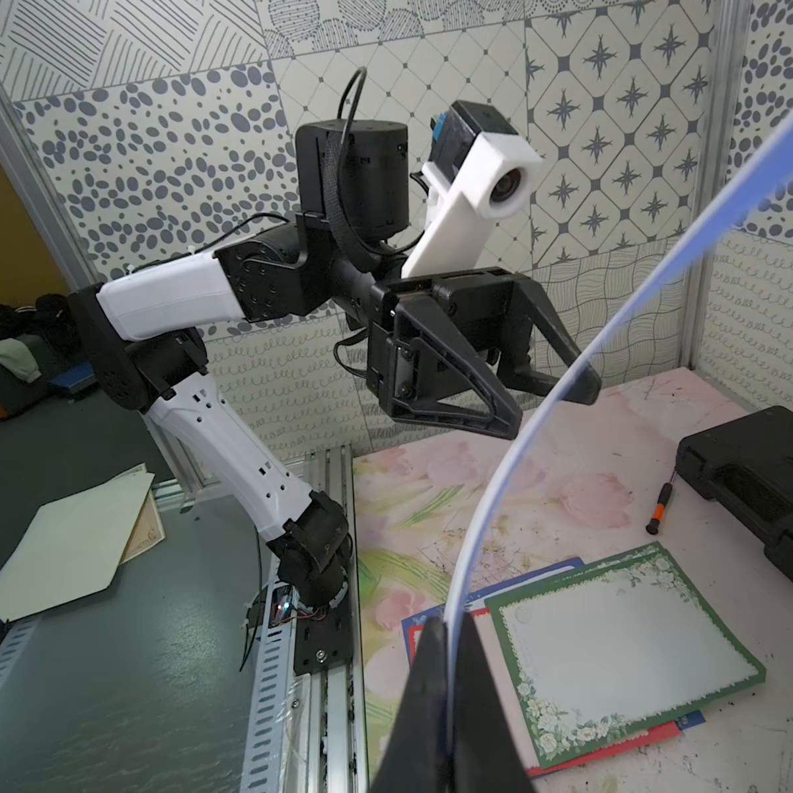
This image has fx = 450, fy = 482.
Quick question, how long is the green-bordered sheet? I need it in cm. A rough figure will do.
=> about 25 centimeters
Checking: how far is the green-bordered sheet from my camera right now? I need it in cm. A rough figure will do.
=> about 50 centimeters
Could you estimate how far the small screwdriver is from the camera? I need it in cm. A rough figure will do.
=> about 65 centimeters
